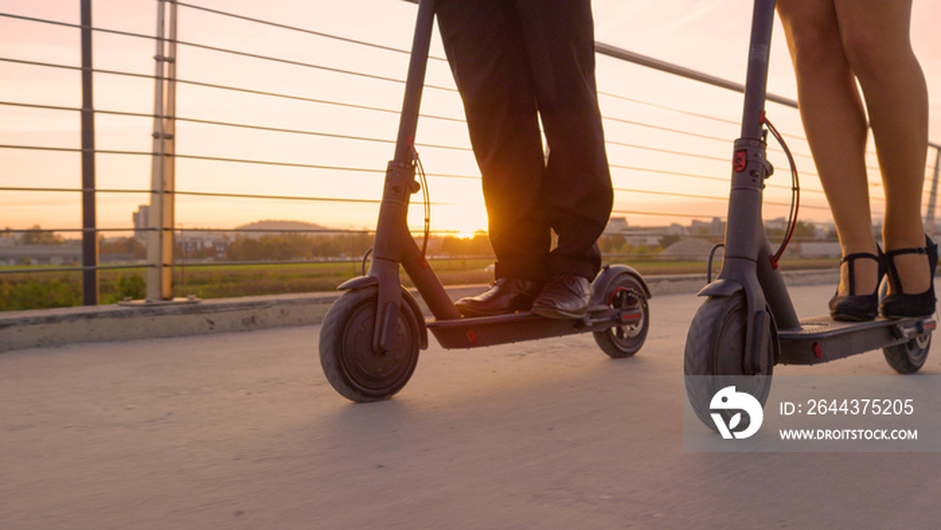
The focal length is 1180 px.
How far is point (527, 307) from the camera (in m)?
2.422
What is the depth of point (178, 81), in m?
3.209
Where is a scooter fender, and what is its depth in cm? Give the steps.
Position in the image: (405, 296)
Endpoints: (350, 279), (426, 326)
Size in pixels = √((426 − 350)² + (326 − 279)²) = 89 px
Physical size ≈ 16.3 cm
Depth = focal length × physical size / size in pixels = 1180 × 16.3 / 89 = 216.1 cm
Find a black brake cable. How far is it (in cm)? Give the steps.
Position in the image: (792, 191)
Endpoints: (762, 113), (776, 267)
Size in pixels = √((776 − 762)² + (267 − 113)²) = 155 px
Physical size ≈ 27.1 cm
Depth = focal length × physical size / size in pixels = 1180 × 27.1 / 155 = 206.3 cm
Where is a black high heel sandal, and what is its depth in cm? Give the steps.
Position in the image: (901, 296)
Endpoints: (901, 316), (925, 236)
Size in pixels = √((925 − 901)² + (316 − 236)²) = 84 px
Physical size ≈ 16.2 cm
Depth = focal length × physical size / size in pixels = 1180 × 16.2 / 84 = 227.6 cm
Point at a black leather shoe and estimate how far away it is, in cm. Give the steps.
Position in the image: (500, 297)
Endpoints: (457, 310), (541, 287)
Size in pixels = √((541 − 457)² + (310 − 287)²) = 87 px
Physical size ≈ 17.5 cm
Depth = focal length × physical size / size in pixels = 1180 × 17.5 / 87 = 237.4 cm
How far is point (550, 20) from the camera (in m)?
2.299
